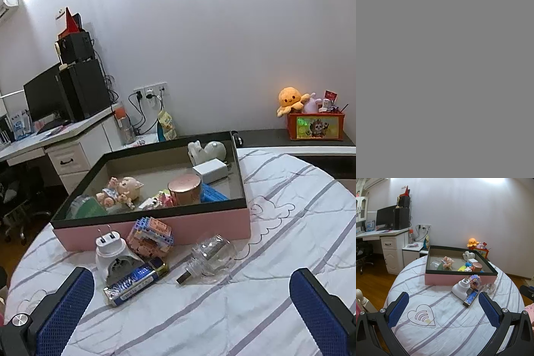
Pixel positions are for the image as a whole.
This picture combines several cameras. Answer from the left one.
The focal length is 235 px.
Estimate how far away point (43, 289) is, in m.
0.266
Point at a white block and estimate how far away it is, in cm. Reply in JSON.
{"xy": [211, 170], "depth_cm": 38.7}
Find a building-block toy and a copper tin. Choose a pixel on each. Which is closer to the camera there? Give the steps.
Building-block toy: at (152, 235), depth ≈ 25.9 cm
Copper tin: at (184, 188), depth ≈ 30.4 cm
Depths: 25.9 < 30.4
Closer: building-block toy
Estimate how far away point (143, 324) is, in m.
0.212
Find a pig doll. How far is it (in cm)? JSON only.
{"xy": [120, 190], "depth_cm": 38.0}
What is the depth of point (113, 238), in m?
0.256
